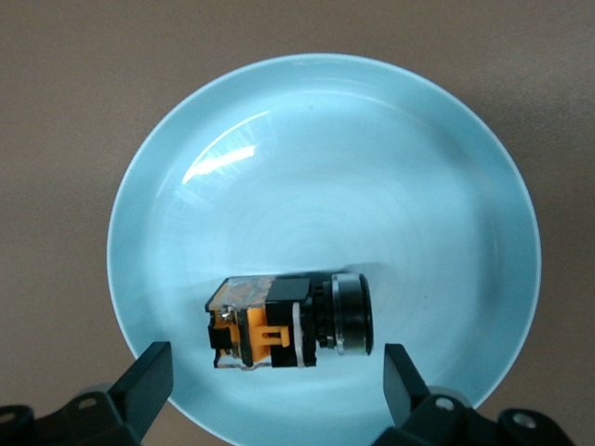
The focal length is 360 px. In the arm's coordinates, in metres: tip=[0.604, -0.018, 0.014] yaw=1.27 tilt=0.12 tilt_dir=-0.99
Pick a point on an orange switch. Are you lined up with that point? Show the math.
Orange switch: pixel (289, 326)
Where the gripper would land: (282, 345)
Offset right in the image: about 0.008 m
Offset up in the image: about 0.026 m
Image right, in the arm's axes = (cos(yaw), sin(yaw)) = (cos(1.27), sin(1.27)) = (0.296, 0.955)
Image up, in the arm's axes = (-sin(yaw), cos(yaw)) = (-0.955, 0.296)
Move = offset right * image right + offset up * image up = 0.008 * (0.296, 0.955) + 0.026 * (-0.955, 0.296) = (-0.022, 0.015) m
Goal = tip + move = (0.604, -0.018) + (-0.022, 0.015) = (0.582, -0.003) m
Length of the move = sqrt((-0.022)^2 + 0.015^2) = 0.027 m
Lined up (within 0.02 m)? 0.027 >= 0.02, so no
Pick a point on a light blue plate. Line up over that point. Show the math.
Light blue plate: pixel (326, 166)
Where the gripper would land: (282, 345)
Offset right in the image: about 0.023 m
Offset up in the image: about 0.088 m
Image right, in the arm's axes = (cos(yaw), sin(yaw)) = (cos(1.27), sin(1.27)) = (0.296, 0.955)
Image up, in the arm's axes = (-sin(yaw), cos(yaw)) = (-0.955, 0.296)
Move = offset right * image right + offset up * image up = 0.023 * (0.296, 0.955) + 0.088 * (-0.955, 0.296) = (-0.077, 0.048) m
Goal = tip + move = (0.604, -0.018) + (-0.077, 0.048) = (0.527, 0.030) m
Length of the move = sqrt((-0.077)^2 + 0.048^2) = 0.091 m
Lined up before the move (within 0.02 m)? 0.091 >= 0.02, so no
